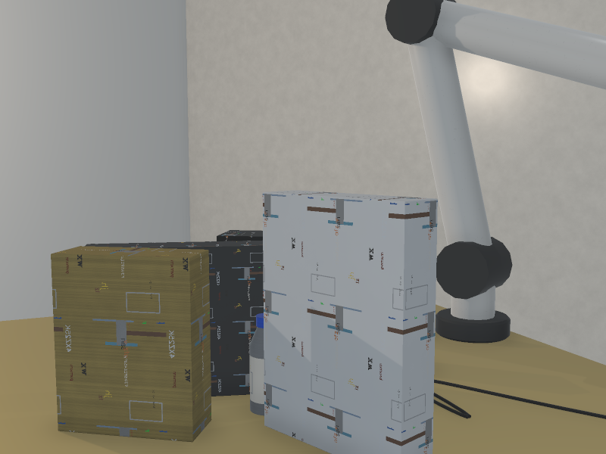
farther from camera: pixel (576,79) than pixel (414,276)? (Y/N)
Y
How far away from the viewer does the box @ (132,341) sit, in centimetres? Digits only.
80
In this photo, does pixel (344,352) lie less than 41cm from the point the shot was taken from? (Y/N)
N
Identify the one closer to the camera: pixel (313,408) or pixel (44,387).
pixel (313,408)
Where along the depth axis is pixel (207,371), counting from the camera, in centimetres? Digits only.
85
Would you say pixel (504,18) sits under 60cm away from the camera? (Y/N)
N
